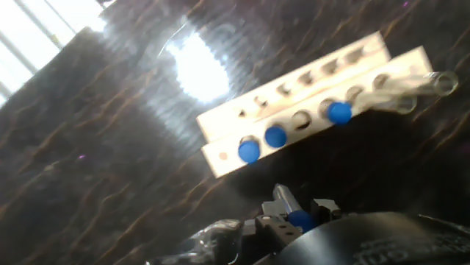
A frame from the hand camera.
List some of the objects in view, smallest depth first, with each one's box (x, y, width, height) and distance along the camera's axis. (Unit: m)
- glass test tube: [374, 71, 85, 25]; 0.244 m
- glass test tube: [354, 92, 63, 22]; 0.251 m

